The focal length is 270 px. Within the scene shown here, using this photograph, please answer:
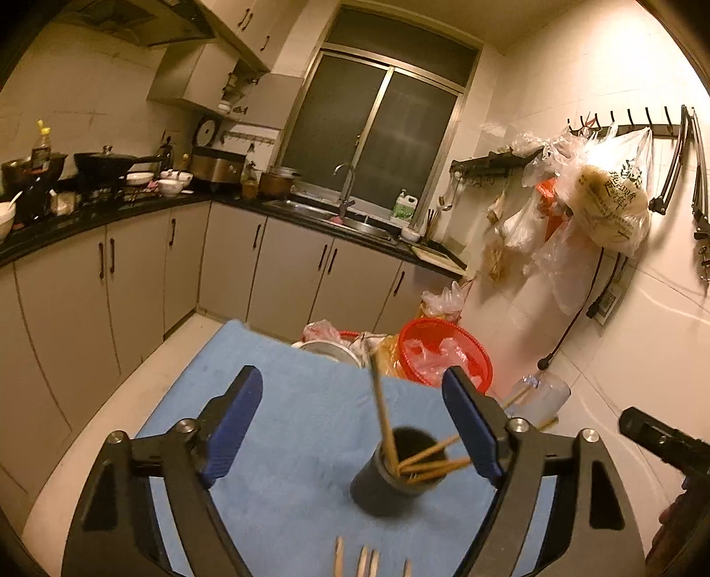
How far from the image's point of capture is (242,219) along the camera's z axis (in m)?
1.320

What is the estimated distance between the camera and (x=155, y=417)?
25.0 cm

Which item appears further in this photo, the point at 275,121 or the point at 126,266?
the point at 275,121

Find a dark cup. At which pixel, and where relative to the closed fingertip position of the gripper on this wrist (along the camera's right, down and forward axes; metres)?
(391,480), offset (0.036, 0.143, 0.088)

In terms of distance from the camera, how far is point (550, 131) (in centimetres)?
77.5

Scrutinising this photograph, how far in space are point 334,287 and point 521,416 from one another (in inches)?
45.39

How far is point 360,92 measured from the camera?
1562 millimetres

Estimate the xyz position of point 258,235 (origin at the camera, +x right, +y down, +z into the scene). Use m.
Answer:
(-0.501, -0.319, 1.355)

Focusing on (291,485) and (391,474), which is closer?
(391,474)

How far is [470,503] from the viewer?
0.284 meters

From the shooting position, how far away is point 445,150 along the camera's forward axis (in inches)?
64.99

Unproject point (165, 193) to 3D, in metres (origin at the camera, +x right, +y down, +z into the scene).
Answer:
(-0.823, -0.448, 0.925)

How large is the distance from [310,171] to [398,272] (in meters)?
1.023

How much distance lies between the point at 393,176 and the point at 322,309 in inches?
42.40

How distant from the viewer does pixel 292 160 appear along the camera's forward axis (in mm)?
1769

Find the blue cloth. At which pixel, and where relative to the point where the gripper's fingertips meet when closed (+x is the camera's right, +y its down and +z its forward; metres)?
(289,422), offset (-0.089, 0.140, 0.213)

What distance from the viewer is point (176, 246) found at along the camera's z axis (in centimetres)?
109.7

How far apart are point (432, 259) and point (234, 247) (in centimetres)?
105.6

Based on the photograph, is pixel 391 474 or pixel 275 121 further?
pixel 275 121
